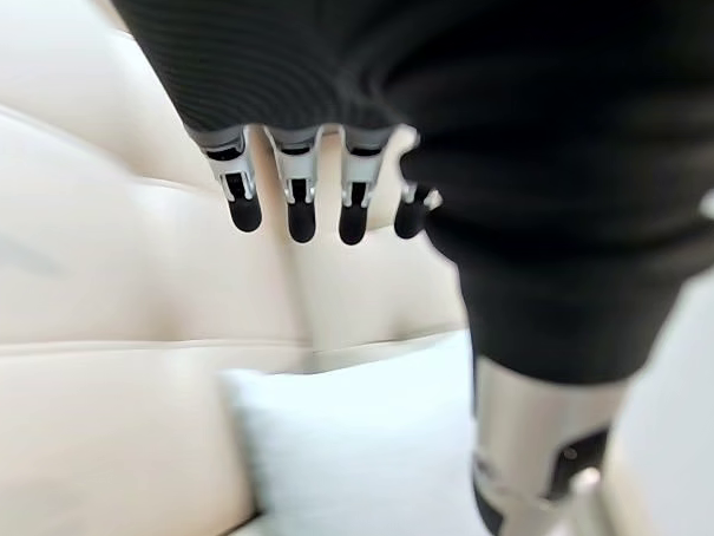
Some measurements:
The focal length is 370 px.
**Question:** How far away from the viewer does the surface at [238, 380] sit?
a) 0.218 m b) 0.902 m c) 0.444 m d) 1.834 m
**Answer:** c) 0.444 m

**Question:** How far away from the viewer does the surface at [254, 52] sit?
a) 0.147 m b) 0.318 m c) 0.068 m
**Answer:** c) 0.068 m

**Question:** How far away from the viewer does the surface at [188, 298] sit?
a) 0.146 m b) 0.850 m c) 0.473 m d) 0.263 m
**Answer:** c) 0.473 m

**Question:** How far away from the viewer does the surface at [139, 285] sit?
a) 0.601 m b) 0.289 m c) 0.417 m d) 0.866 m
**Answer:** c) 0.417 m

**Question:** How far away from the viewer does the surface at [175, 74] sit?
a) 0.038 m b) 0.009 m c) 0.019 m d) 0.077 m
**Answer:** d) 0.077 m

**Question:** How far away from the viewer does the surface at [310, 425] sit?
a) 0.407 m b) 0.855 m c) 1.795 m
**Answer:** a) 0.407 m

